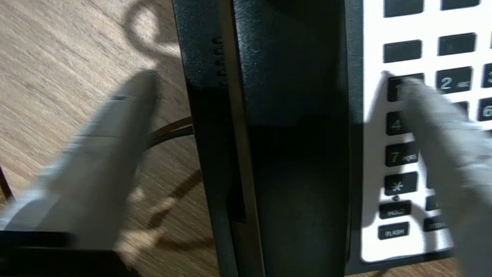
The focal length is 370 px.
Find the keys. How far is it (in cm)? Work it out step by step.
Position in the image: (452, 81)
Endpoints: (436, 83), (470, 78)
Size in pixels = √((470 − 436)² + (83 − 78)²) = 34 px
Physical size ≈ 1.4 cm
Depth = focal length × physical size / size in pixels = 370 × 1.4 / 34 = 15.2 cm
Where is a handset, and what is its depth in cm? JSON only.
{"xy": [290, 64], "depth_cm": 11.6}
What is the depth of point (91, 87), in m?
0.20
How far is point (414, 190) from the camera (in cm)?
16.4
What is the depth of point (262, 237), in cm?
13.3
